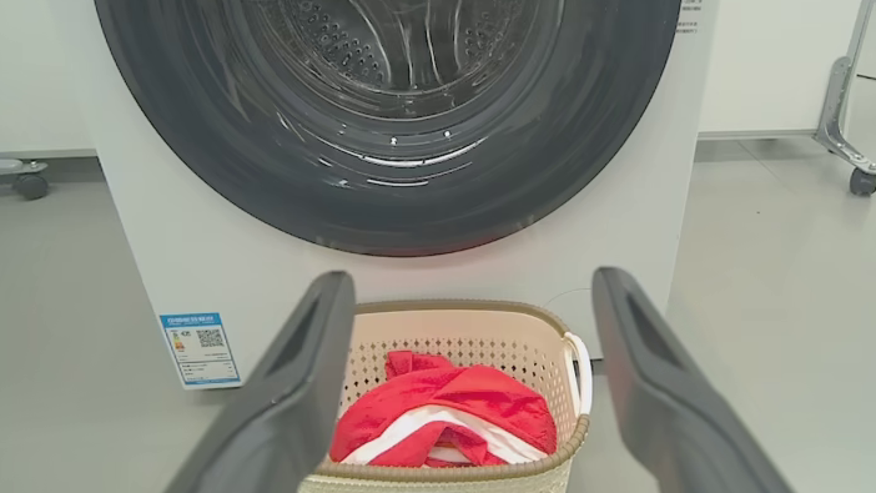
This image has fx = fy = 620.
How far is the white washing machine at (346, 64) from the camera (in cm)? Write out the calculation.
Real size ≈ 54.1 cm
Opposite edges: (77, 64), (705, 64)
Apparent size = 705 - 77 = 628 px
Distance from the camera = focal length * real size / apparent size = 620 * 54.1 / 628 = 53.4 cm
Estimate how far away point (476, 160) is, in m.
0.557
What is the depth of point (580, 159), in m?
0.537
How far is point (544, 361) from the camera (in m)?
0.605
